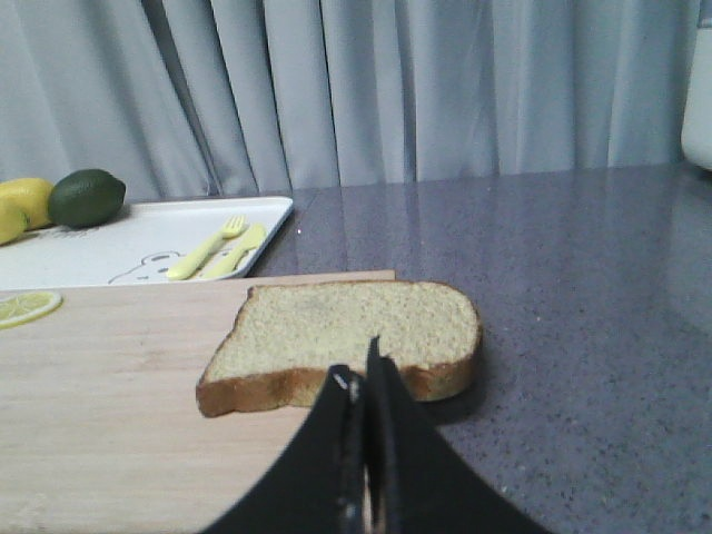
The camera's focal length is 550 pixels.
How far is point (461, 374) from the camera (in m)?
0.26
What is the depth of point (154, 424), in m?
0.27
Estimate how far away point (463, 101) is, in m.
0.72
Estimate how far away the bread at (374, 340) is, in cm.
28.9
